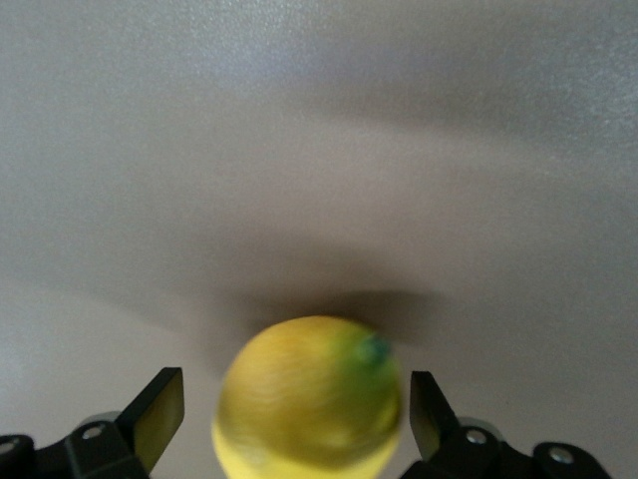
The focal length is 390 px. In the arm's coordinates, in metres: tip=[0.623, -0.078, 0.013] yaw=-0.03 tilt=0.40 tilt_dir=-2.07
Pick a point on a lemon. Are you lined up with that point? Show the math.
Lemon: at (310, 400)
Going straight down, the gripper lands at: (304, 369)
Offset right in the image ≈ 0.013 m
Offset up in the image ≈ 0.030 m, ignoring height (the point only appears below the landing spot because of the viewpoint)
Image right, in the arm's axes = (cos(yaw), sin(yaw)) = (cos(-0.03), sin(-0.03)) = (1.000, -0.030)
Image up, in the arm's axes = (-sin(yaw), cos(yaw)) = (0.030, 1.000)
Move = offset right × image right + offset up × image up = 0.013 × (1.000, -0.030) + 0.030 × (0.030, 1.000) = (0.014, 0.030) m
Target = tip + move = (0.623, -0.078) + (0.014, 0.030) = (0.637, -0.048) m
Length of the move = √(0.014² + 0.030²) = 0.033 m
Lined up (within 0.02 m)? 0.033 ≥ 0.02, so no
